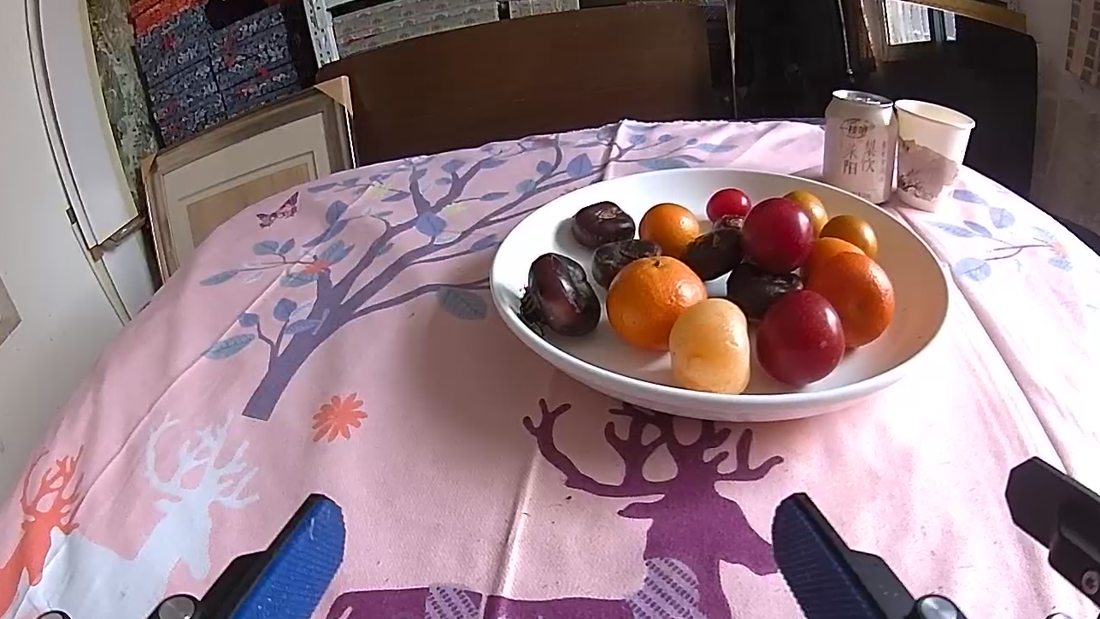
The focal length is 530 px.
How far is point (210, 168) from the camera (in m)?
1.054
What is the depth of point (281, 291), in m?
0.373
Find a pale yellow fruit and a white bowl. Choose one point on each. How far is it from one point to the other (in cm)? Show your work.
Pale yellow fruit: at (710, 345), depth ≈ 19.7 cm
White bowl: at (920, 305), depth ≈ 23.1 cm
Gap across the image ≈ 13.5 cm
Depth gap = 23.1 − 19.7 = 3.4 cm
Total distance = √(gap across the image² + depth gap²) = √(13.5² + 3.4²) = 13.9 cm
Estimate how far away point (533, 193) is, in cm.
45.6
